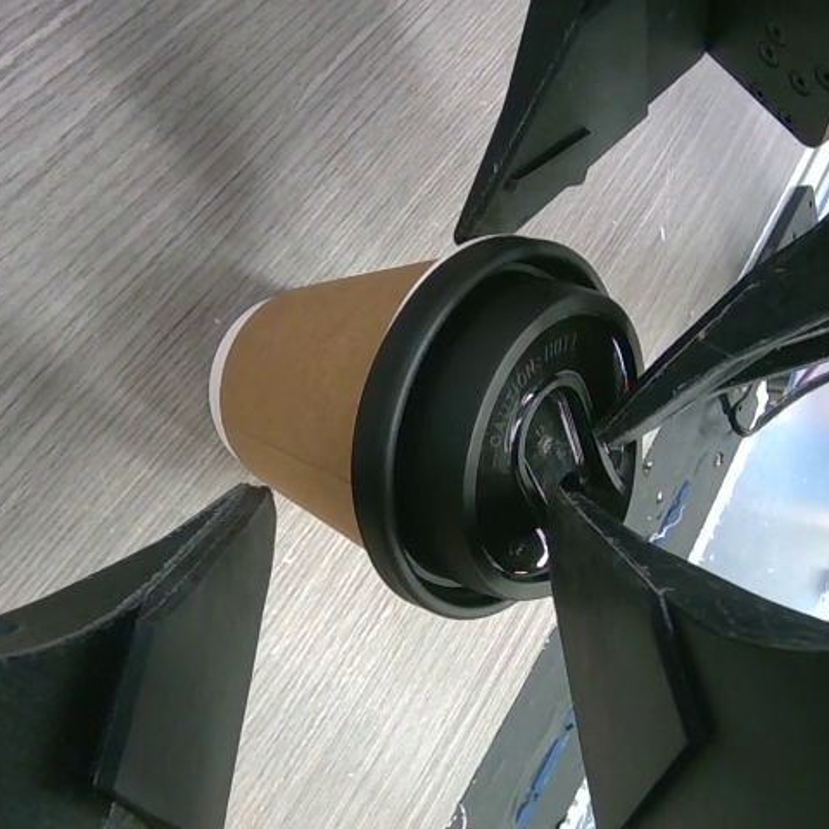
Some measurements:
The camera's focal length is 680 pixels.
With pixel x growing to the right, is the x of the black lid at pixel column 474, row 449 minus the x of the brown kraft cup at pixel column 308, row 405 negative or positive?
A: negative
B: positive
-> B
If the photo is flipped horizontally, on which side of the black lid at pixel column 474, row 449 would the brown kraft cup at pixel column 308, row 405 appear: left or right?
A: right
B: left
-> A
